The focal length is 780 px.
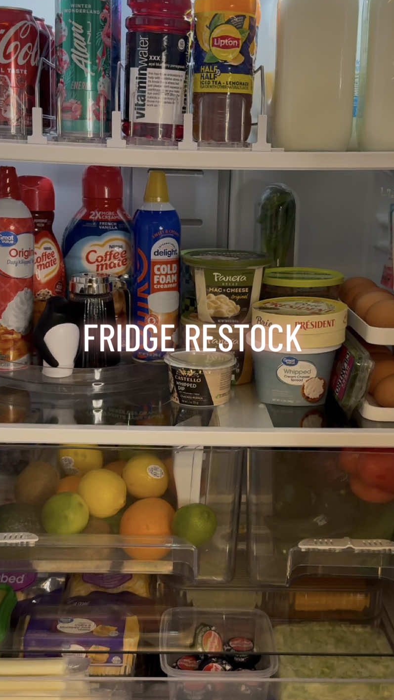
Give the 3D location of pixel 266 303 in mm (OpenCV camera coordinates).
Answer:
(107, -72, 1207)

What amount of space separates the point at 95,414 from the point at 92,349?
0.12m

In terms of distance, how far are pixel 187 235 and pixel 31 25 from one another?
570 millimetres

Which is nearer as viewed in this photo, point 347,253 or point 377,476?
point 377,476

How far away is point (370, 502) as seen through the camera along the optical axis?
115cm

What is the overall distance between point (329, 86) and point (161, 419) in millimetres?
515

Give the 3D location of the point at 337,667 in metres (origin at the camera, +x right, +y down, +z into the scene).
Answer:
(0.20, 0.45, 1.11)

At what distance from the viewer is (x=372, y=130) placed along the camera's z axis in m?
1.07

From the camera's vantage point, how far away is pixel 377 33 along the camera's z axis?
3.41 ft

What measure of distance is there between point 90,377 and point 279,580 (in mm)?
419

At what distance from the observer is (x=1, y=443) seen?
114 cm

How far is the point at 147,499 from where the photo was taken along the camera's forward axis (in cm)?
114

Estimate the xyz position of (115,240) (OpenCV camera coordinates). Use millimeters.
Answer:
(-132, -176, 1261)

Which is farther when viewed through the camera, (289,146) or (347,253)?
(347,253)

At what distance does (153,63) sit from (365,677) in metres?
0.89

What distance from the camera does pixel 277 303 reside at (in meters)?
1.20

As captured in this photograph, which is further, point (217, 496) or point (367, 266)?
point (367, 266)

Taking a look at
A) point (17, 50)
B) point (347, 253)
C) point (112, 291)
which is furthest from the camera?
point (347, 253)

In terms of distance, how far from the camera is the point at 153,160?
3.39ft

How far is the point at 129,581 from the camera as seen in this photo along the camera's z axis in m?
1.20

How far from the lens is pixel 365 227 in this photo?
1.55m

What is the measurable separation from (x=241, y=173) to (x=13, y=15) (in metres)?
0.59

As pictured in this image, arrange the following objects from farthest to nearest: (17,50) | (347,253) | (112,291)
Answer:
(347,253)
(112,291)
(17,50)
